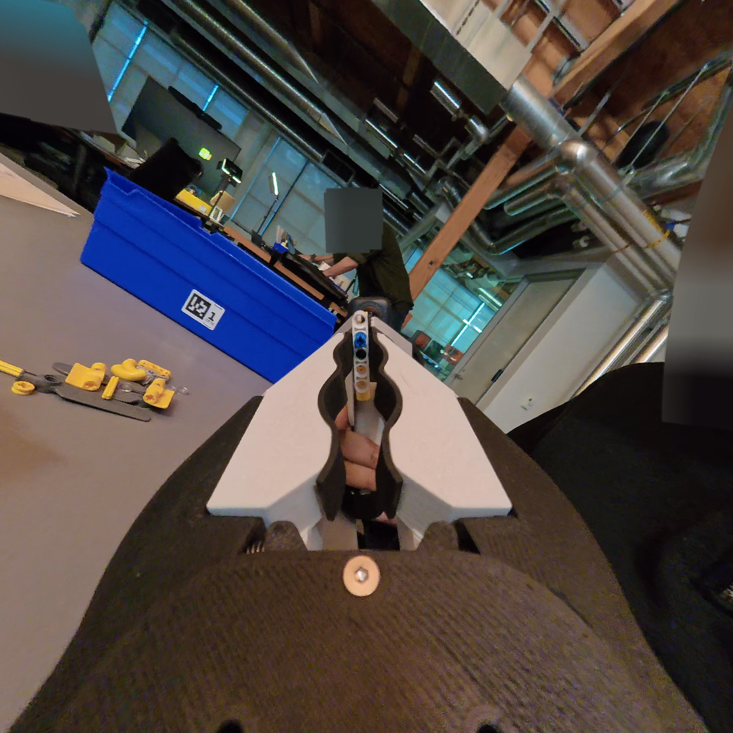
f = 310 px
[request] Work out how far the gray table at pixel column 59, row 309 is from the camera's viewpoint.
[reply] 24.0 centimetres
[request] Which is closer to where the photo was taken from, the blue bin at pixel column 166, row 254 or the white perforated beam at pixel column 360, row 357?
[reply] the white perforated beam
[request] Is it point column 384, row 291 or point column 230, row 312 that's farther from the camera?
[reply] point column 384, row 291
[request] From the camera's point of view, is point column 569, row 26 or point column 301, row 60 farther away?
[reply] point column 301, row 60
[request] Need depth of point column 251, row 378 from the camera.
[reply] 35.9 centimetres
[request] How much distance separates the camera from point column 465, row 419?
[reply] 8.7 centimetres
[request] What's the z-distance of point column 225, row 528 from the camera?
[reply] 6.1 centimetres
